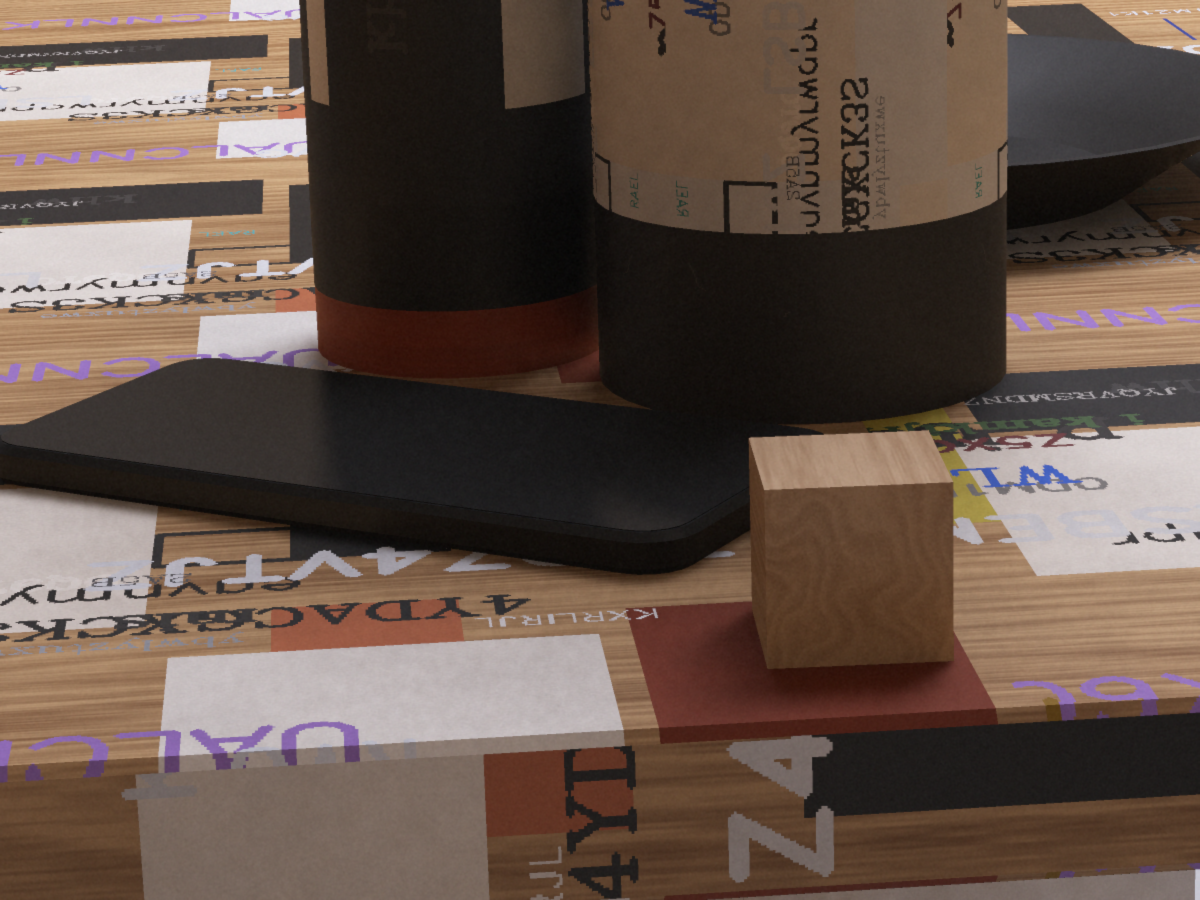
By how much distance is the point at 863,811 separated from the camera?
576mm

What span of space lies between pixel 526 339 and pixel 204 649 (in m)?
0.185

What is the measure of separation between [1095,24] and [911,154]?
48.1cm

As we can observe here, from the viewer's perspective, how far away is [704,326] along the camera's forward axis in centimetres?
73.7

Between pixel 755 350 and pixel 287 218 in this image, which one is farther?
pixel 287 218

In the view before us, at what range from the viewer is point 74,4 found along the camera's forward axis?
129.6cm

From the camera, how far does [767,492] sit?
1.926 ft

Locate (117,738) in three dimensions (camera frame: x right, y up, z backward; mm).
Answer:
(-77, -46, -574)

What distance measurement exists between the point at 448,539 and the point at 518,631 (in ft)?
0.158

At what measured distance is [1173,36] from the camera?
1164 mm

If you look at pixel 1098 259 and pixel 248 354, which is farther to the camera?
pixel 1098 259

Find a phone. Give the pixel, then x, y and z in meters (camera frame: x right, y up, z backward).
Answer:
(405, 462), at (-0.037, -0.002, -0.690)

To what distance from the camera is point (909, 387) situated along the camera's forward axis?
74.0 centimetres

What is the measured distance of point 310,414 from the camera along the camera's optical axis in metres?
0.725

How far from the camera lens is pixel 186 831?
0.567 meters

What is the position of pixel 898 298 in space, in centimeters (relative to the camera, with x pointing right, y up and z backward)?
(6.1, 3.1, -73.3)

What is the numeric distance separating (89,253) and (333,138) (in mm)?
150

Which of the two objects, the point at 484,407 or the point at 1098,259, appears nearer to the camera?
the point at 484,407
